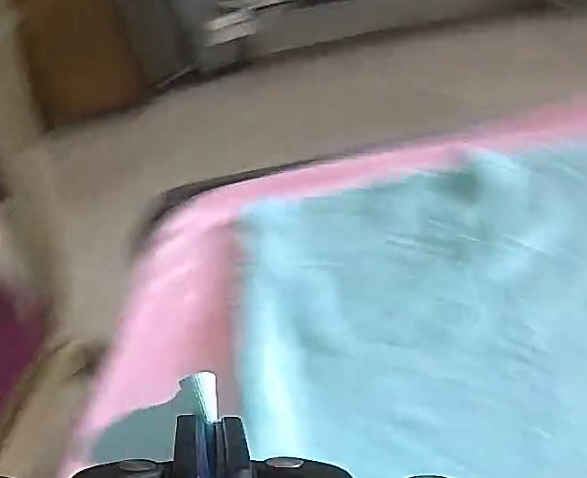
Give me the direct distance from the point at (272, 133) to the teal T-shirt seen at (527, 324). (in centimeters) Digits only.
141.7
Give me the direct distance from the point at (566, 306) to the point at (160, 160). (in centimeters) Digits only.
151.4
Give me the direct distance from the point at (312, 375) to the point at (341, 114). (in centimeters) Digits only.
141.3
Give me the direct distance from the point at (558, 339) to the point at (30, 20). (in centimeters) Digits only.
217.7
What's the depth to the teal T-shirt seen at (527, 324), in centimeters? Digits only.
34.2
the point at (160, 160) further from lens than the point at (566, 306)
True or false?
True.
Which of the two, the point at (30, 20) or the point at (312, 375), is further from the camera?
point at (30, 20)
